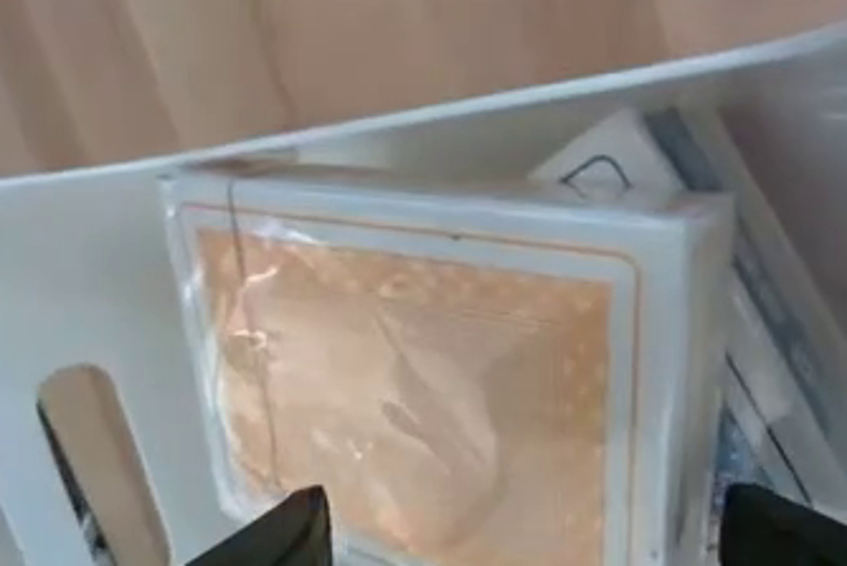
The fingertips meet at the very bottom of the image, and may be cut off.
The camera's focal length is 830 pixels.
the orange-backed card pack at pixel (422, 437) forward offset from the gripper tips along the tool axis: 14 mm.
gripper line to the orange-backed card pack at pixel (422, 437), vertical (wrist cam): Up: 7 mm.
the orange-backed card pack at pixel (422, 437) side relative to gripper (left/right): Left.
